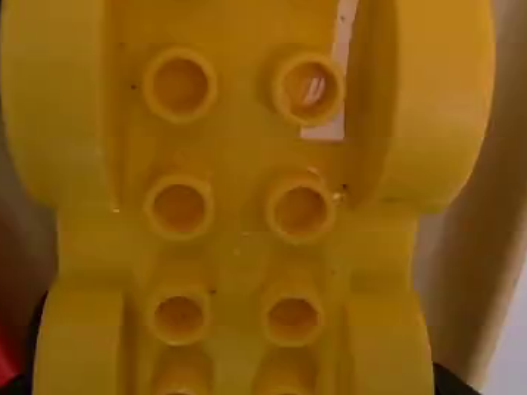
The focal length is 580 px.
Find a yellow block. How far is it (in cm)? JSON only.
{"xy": [234, 308], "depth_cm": 8.3}
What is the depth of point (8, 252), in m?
0.10
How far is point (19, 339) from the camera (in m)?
0.11
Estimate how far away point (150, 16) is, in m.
0.07
